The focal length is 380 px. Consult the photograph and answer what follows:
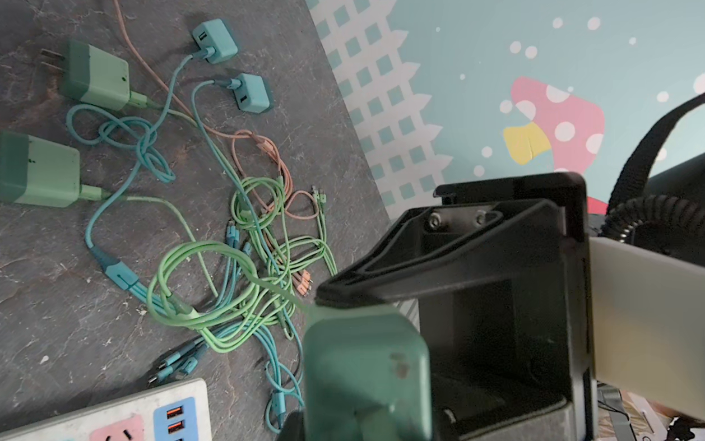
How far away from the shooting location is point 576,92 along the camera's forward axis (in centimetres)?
62.4

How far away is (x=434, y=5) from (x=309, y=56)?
0.808 ft

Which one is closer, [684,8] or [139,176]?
[139,176]

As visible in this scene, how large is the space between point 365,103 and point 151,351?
0.610 m

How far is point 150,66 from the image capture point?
402 mm

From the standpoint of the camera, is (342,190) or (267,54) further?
(342,190)

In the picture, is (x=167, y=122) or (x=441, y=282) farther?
(x=167, y=122)

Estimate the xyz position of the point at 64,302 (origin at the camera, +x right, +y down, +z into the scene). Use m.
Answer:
(-0.212, 0.056, 0.286)

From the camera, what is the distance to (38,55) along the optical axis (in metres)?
0.316

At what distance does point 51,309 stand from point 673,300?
35.7cm

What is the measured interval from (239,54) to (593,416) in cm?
54.2

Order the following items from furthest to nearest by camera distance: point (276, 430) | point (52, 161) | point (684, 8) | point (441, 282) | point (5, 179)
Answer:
point (684, 8), point (276, 430), point (52, 161), point (5, 179), point (441, 282)

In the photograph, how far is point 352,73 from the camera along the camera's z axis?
79.1 cm

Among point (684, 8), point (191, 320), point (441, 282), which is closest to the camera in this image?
point (441, 282)

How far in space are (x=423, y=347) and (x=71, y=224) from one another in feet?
1.073

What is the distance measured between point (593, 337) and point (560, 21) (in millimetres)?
638

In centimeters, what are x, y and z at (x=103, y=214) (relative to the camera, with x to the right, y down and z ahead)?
(-20.9, -0.5, 32.6)

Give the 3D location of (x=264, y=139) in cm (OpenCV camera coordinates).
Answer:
(-11.4, -10.0, 49.8)

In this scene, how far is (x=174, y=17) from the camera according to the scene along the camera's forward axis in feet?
1.469

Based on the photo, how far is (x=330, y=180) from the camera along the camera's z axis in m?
0.638

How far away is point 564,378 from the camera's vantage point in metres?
0.128

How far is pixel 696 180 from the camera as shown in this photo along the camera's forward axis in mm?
164

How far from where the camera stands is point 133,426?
0.897 feet
